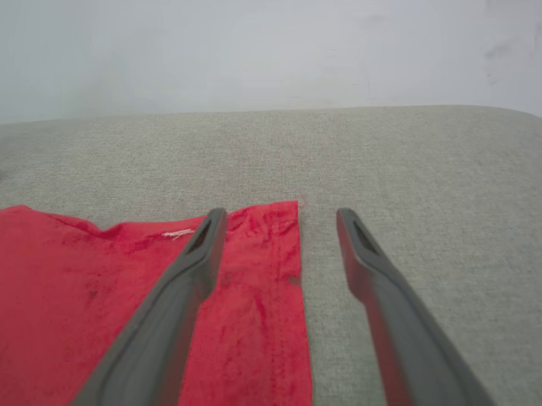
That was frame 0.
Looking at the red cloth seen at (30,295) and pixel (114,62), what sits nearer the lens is the red cloth seen at (30,295).
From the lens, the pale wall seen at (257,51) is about 441 mm away.
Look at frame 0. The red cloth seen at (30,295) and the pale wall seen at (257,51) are 428 mm apart.
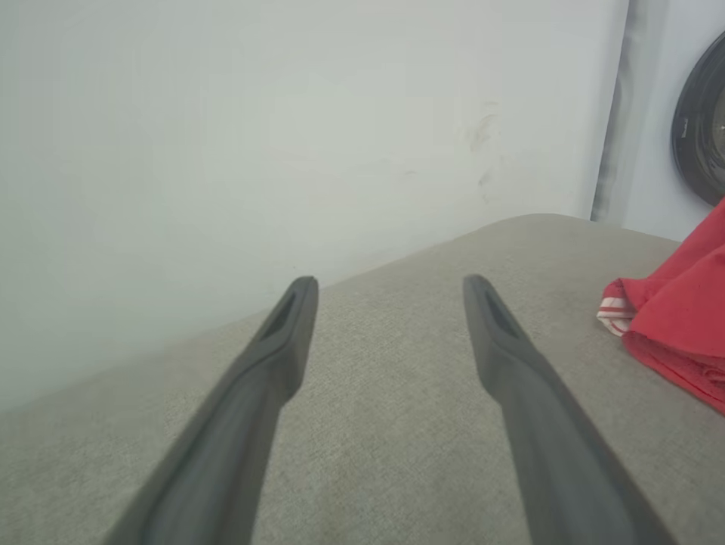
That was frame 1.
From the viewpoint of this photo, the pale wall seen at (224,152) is 463 mm away.
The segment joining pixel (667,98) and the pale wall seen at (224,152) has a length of 966 mm.
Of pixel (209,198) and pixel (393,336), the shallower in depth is pixel (393,336).
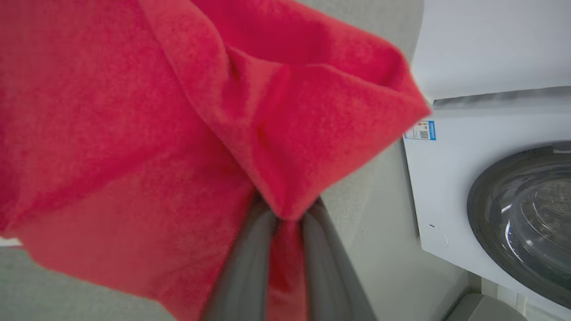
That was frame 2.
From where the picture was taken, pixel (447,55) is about 548 mm away.
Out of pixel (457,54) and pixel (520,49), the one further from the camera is pixel (457,54).
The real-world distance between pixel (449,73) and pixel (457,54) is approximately 69 mm.
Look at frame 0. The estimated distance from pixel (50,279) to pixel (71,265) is 13 mm.
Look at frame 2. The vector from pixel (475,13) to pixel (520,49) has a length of 138 mm.
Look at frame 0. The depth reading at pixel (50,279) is 157 mm.
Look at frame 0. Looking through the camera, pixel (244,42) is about 433 mm away.
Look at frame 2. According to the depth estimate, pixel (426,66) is 608 mm from the camera.
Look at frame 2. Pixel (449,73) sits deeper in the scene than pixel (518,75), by 94 mm.
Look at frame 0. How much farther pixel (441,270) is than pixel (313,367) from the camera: 30 mm.
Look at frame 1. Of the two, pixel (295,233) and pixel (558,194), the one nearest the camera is pixel (295,233).
